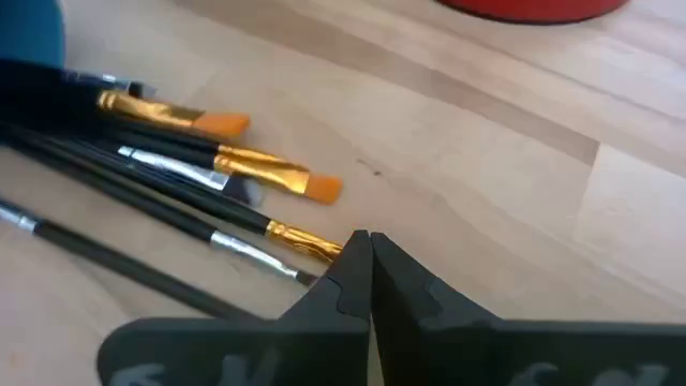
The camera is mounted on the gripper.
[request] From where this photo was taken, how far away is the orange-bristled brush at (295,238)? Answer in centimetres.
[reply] 11.2 centimetres
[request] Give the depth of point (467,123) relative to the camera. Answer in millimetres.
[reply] 136 millimetres
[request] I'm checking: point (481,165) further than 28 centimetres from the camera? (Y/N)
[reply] N
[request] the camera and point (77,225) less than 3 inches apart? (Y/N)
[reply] N
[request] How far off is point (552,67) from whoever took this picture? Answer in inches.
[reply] 5.9 inches
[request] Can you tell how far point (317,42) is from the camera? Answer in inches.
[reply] 6.1 inches
